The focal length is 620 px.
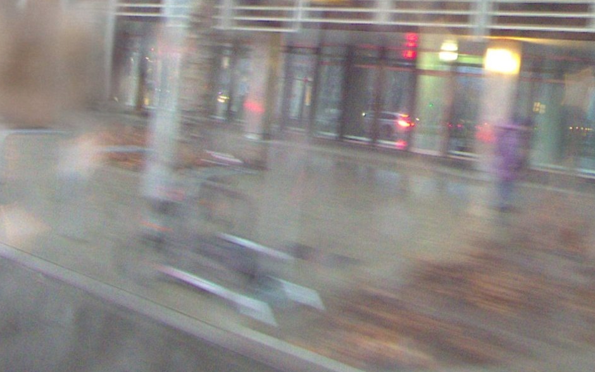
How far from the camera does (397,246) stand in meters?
7.28

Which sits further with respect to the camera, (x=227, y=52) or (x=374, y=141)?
(x=374, y=141)

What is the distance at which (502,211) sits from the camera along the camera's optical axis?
1000cm

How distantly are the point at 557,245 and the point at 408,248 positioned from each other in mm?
1891

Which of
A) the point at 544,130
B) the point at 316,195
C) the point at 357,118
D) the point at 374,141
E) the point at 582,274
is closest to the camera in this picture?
the point at 582,274

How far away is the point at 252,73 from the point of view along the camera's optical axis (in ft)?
61.5

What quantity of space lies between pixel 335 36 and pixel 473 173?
5.68 m

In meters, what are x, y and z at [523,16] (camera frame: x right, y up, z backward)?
(4.63, 3.33, -12.08)

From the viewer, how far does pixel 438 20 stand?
14.4 meters

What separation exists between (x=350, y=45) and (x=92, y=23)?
34.2 ft

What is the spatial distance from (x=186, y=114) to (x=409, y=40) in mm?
6785

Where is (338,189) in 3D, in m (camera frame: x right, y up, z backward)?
(0.75, -0.06, -11.08)

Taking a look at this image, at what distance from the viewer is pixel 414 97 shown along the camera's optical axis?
60.6ft

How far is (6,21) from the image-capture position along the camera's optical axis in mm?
27817

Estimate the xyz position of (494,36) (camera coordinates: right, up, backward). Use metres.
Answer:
(4.47, 3.26, -13.59)

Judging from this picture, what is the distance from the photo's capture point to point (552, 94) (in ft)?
54.0

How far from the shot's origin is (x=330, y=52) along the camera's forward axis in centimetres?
2096

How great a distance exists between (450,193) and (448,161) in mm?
5535

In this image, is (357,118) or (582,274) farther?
(357,118)

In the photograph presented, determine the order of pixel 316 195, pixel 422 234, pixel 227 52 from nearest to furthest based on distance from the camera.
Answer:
pixel 227 52 < pixel 422 234 < pixel 316 195

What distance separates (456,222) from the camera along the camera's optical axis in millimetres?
8818

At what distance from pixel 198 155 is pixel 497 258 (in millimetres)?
6478

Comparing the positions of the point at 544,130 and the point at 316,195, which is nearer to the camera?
the point at 316,195
